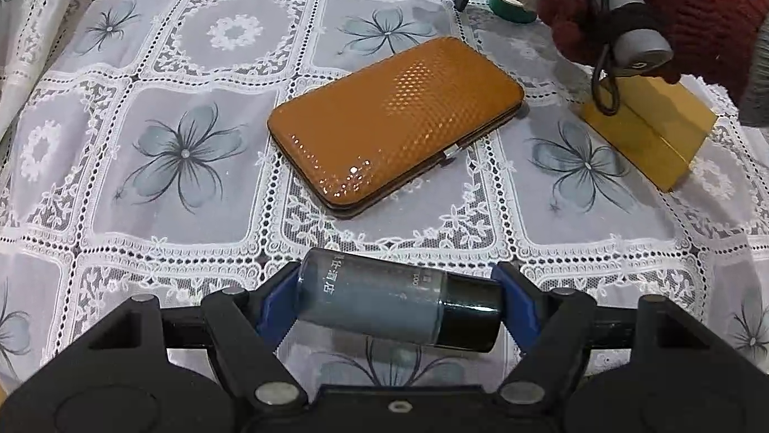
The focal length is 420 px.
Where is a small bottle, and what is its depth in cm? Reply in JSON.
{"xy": [427, 307], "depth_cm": 13.0}
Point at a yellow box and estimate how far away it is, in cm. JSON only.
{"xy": [659, 128], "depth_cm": 23.6}
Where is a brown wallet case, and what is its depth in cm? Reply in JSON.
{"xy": [371, 130], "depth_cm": 22.7}
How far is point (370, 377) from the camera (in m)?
0.170
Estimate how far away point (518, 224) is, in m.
0.215
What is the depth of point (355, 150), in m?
0.218
